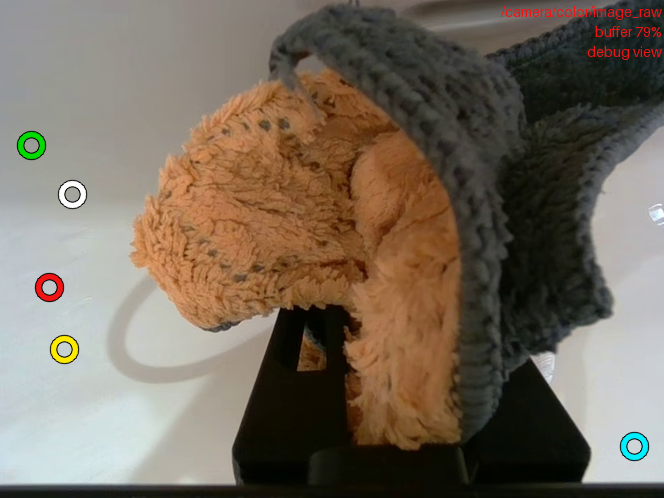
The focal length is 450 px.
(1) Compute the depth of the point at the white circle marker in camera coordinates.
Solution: 17.5 cm.
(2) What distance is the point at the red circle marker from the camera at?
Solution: 17.4 cm.
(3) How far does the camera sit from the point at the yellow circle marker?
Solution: 17.3 cm.
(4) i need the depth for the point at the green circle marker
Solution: 17.1 cm.
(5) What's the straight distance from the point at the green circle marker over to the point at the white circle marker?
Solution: 2.3 cm.
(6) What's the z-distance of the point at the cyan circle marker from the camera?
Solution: 18.7 cm.
